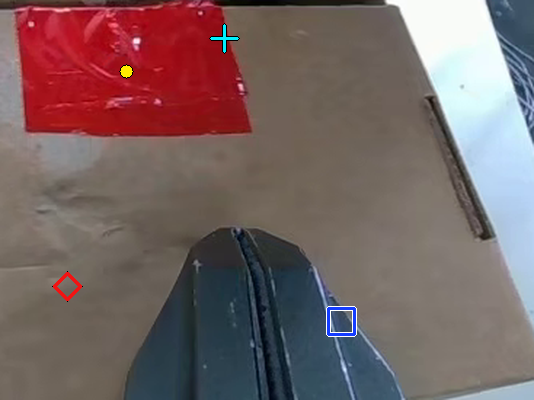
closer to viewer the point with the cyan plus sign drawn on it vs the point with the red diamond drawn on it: the point with the red diamond drawn on it
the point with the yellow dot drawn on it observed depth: 103 mm
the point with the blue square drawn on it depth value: 72 mm
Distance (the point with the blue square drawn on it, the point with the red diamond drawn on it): 45 mm
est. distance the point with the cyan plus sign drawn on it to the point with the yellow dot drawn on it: 23 mm
